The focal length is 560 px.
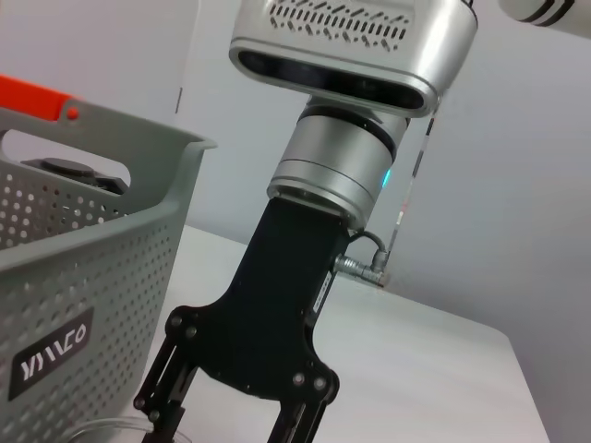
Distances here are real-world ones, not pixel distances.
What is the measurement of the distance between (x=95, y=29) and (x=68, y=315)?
758 mm

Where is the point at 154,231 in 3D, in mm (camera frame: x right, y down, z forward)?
(-78, 3, 325)

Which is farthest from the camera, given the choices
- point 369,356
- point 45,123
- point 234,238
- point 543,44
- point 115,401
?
point 234,238

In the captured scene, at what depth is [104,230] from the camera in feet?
0.83

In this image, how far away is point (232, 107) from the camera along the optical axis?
90.1cm

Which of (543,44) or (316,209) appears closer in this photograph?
(316,209)

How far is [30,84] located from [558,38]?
0.69 meters

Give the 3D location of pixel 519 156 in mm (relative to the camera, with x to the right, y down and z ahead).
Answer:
(333, -101, 823)

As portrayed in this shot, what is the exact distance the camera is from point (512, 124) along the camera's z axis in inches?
32.28

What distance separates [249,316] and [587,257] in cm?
71.6

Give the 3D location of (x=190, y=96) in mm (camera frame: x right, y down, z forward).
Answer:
(-159, -209, 910)

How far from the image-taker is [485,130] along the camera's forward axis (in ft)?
2.73

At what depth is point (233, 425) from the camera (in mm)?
411

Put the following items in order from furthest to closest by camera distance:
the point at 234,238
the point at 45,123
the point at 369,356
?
1. the point at 234,238
2. the point at 369,356
3. the point at 45,123

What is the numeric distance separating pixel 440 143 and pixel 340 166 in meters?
0.64

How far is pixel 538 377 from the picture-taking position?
2.798ft

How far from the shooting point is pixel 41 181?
0.44 meters

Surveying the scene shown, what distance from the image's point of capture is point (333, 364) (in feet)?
1.83

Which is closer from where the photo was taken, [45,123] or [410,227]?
[45,123]

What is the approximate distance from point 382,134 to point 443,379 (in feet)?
1.35

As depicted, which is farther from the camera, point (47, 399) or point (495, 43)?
point (495, 43)

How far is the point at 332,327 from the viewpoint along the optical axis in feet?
2.14

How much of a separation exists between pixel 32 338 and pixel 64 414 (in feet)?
0.22
